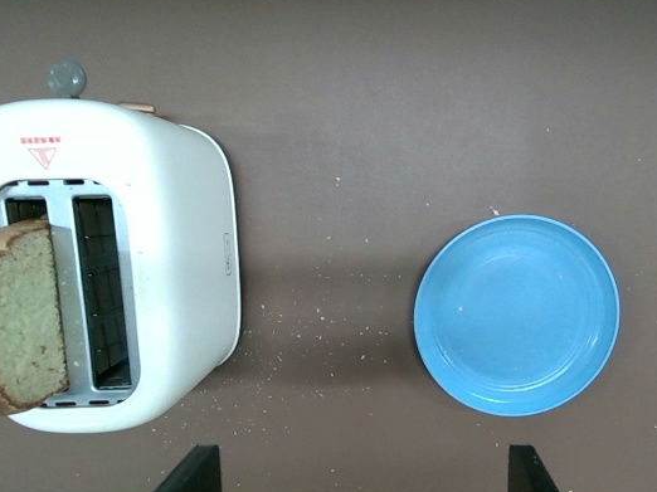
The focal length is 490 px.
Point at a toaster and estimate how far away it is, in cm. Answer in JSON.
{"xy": [131, 186], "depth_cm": 30.3}
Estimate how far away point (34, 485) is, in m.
0.499
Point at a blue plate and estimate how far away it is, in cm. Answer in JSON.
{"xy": [516, 302], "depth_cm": 48.3}
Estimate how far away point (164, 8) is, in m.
0.438
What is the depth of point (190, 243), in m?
0.346
